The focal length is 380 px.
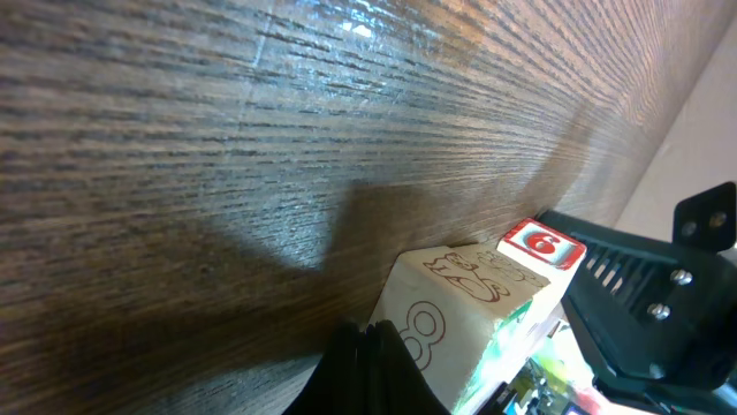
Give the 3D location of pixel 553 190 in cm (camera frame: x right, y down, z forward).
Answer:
(9.8, -0.9, 19.8)

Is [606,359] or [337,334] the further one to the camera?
[606,359]

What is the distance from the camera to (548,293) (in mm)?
122

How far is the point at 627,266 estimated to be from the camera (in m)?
0.18

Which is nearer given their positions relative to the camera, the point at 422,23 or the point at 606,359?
the point at 422,23

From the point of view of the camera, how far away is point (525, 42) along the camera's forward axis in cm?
9.8

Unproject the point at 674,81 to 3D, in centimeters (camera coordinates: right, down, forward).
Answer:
(31.5, -13.1, 38.2)

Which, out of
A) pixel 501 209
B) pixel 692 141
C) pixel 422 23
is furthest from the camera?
pixel 692 141

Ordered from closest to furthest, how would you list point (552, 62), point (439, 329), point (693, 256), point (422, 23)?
point (422, 23) → point (439, 329) → point (552, 62) → point (693, 256)

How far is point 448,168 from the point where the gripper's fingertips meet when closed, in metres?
0.05

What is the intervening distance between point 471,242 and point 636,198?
699 millimetres

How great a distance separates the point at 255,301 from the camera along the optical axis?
0.218 ft

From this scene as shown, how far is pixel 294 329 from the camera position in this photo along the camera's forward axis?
0.08 meters

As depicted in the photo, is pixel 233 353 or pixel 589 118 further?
pixel 589 118

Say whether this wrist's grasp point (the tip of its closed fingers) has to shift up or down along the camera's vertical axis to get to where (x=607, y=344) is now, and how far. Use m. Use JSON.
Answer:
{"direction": "down", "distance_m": 0.029}

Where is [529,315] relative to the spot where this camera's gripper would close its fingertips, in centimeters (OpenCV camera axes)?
(4.9, -0.2, 1.6)

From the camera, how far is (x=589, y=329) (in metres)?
0.18

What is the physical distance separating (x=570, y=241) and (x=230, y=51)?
0.533ft

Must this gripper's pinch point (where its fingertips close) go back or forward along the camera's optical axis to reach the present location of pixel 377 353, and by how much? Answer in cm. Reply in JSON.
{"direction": "back", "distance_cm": 1.8}

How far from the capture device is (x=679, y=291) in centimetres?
16.4

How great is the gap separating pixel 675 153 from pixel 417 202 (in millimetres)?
733

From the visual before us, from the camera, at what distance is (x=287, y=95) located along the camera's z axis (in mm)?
52

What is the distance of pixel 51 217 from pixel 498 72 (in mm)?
93

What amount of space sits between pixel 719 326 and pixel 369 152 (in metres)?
0.18

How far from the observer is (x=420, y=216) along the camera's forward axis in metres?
0.10

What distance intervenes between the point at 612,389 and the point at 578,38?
0.554 ft

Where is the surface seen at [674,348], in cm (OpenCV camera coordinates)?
(12.6, 5.8, 15.3)
